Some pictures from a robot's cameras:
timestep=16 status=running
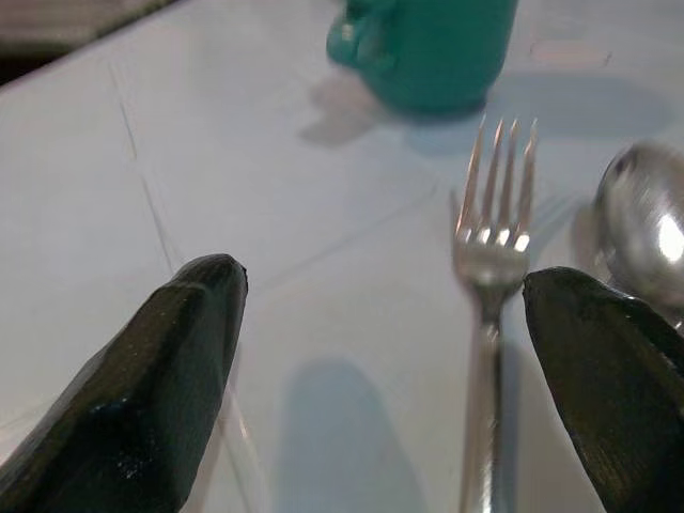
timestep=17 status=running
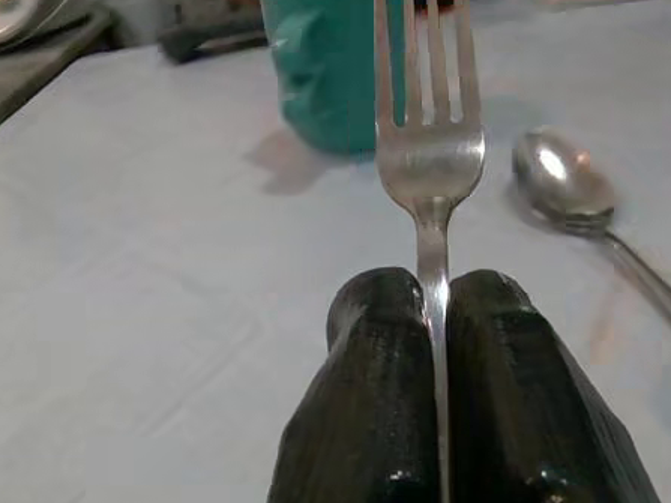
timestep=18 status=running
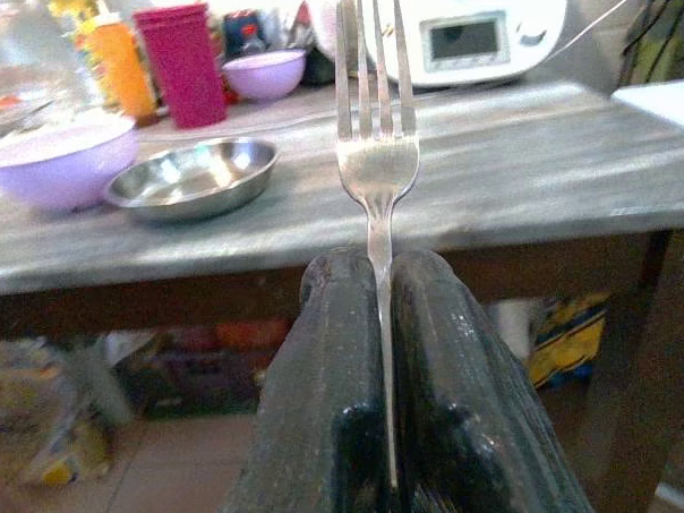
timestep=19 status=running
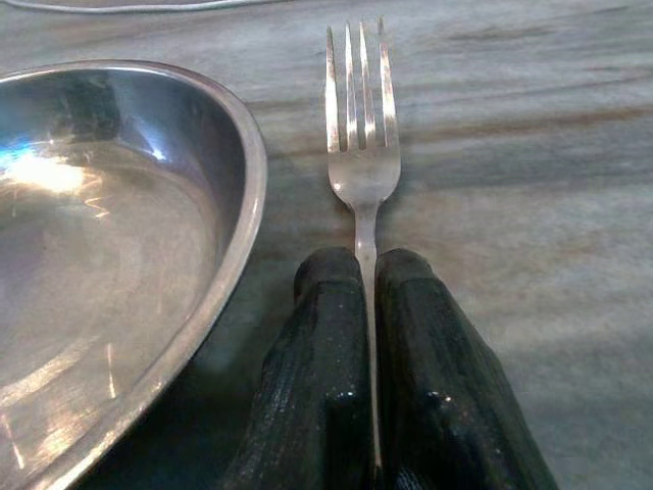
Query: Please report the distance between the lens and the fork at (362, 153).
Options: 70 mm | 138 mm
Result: 138 mm
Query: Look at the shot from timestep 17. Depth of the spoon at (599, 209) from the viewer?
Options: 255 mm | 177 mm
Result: 255 mm
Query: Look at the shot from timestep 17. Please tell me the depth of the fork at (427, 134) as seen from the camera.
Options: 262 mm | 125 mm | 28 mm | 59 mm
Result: 125 mm
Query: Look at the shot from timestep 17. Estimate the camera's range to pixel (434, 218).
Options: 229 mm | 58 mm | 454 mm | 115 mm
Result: 115 mm
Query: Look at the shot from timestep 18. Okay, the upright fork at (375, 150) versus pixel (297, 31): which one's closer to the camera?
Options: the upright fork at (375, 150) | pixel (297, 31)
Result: the upright fork at (375, 150)
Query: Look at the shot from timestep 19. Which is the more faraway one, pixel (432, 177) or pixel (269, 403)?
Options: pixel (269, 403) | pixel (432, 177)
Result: pixel (432, 177)
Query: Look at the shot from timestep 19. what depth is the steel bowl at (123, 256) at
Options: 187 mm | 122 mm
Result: 122 mm
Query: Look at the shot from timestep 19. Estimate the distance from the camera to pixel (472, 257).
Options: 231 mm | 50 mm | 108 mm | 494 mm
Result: 108 mm
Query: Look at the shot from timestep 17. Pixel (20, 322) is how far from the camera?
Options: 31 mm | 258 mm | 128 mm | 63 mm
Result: 258 mm
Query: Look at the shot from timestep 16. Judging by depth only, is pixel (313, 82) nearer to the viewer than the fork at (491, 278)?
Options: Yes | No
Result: No
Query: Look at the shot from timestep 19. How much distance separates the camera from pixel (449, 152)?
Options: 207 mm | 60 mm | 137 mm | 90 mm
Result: 137 mm
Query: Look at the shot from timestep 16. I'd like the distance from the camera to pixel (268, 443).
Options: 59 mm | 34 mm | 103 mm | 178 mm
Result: 103 mm
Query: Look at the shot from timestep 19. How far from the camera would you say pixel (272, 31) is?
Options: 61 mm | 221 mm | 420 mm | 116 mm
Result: 221 mm
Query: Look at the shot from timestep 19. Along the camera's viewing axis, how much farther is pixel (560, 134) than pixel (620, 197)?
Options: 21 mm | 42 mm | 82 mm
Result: 21 mm
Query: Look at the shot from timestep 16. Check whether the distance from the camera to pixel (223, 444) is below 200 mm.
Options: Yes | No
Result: Yes
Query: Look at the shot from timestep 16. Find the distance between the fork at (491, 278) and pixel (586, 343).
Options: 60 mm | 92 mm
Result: 60 mm
